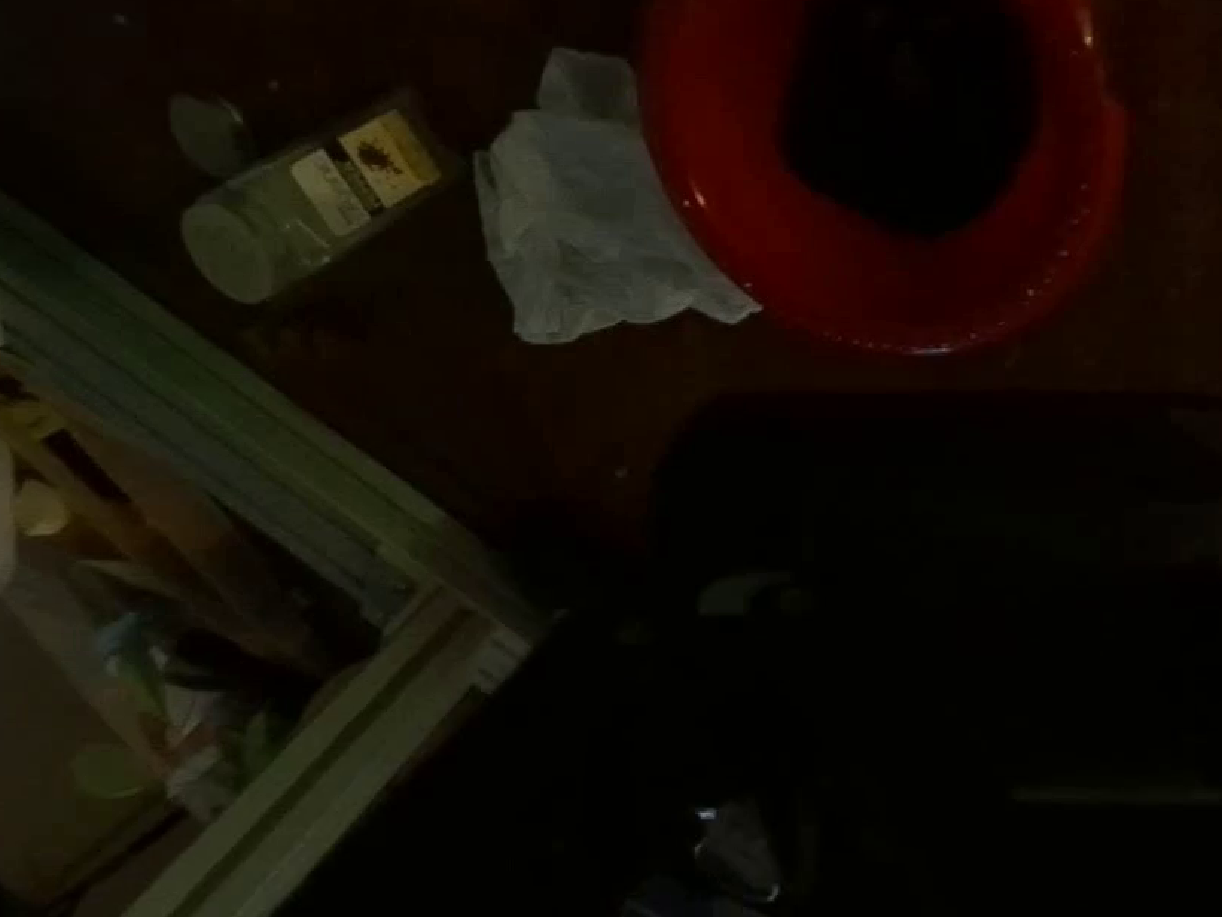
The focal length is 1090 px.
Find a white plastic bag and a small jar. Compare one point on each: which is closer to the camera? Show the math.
White plastic bag: pixel (597, 261), depth ≈ 44.8 cm
Small jar: pixel (320, 197), depth ≈ 40.2 cm
Depths: 40.2 < 44.8
Answer: small jar
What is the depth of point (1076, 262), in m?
0.314
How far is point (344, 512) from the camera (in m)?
0.600
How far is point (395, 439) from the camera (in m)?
0.614
